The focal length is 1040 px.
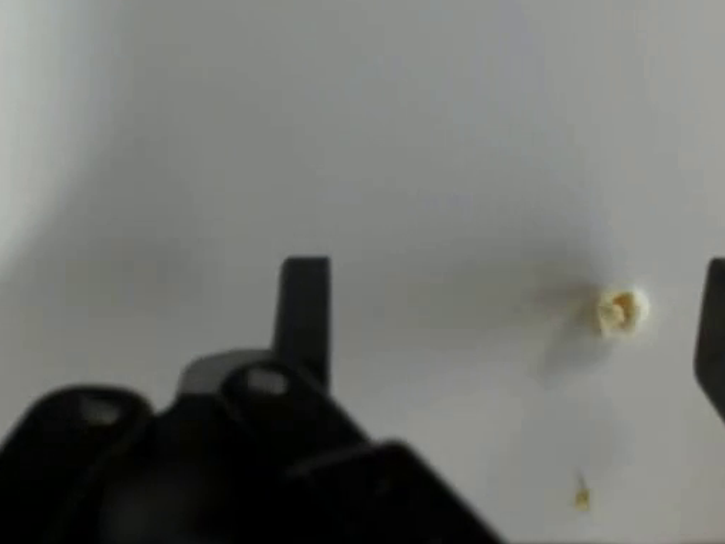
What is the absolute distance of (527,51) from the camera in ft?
0.585

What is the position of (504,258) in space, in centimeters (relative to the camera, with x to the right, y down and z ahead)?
(2.5, -0.3, 18.3)

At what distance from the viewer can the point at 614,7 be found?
178 millimetres

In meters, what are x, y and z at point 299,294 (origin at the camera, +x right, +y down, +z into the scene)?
(-0.009, 0.003, 0.149)

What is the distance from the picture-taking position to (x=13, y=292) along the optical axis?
0.182 metres

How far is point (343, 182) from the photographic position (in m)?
0.181

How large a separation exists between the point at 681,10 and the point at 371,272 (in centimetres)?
6.9

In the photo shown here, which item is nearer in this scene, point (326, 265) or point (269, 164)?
point (326, 265)

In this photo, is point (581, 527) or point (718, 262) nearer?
point (718, 262)

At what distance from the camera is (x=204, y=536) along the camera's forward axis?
0.118 metres

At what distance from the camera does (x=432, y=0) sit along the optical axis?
17.7cm

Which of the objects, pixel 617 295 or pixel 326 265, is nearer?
pixel 326 265

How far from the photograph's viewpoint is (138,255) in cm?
18.2

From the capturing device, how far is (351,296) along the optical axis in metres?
0.183

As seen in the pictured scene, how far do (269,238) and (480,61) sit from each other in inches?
1.87

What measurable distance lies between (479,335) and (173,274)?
55 millimetres

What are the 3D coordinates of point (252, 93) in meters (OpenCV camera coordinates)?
(-0.019, -0.031, 0.179)

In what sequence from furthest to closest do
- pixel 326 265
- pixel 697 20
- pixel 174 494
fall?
1. pixel 697 20
2. pixel 326 265
3. pixel 174 494

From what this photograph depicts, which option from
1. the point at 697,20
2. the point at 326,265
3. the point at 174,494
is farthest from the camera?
the point at 697,20

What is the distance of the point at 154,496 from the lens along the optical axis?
0.373 ft

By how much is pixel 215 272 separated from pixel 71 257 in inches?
1.00

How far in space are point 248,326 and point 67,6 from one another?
0.210ft

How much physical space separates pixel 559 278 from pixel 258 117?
0.059 meters
